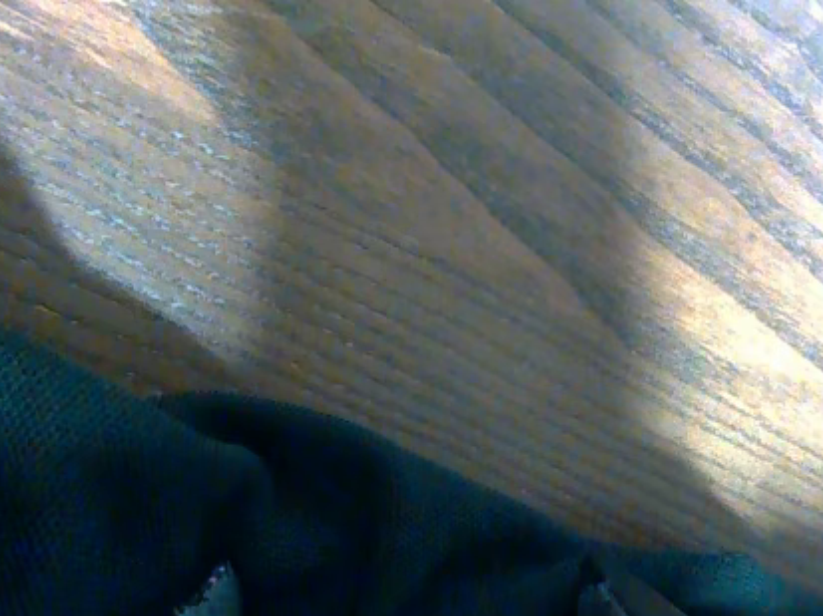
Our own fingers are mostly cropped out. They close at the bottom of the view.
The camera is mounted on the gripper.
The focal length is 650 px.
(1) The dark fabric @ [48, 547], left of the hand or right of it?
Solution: left
